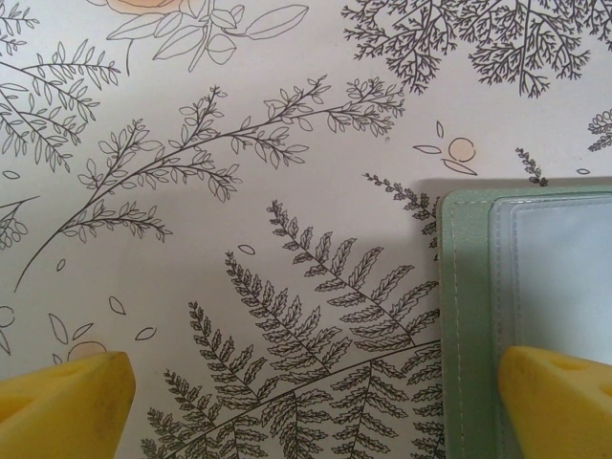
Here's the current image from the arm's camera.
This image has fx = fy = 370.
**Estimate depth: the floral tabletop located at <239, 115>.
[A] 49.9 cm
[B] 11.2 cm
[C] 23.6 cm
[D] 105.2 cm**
B

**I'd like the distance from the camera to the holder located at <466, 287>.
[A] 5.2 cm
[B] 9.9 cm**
B

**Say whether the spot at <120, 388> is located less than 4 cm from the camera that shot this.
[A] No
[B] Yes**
A

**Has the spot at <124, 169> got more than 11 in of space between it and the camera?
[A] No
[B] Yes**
A

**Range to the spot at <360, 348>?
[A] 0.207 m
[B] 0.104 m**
B

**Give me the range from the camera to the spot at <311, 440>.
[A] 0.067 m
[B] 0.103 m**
B

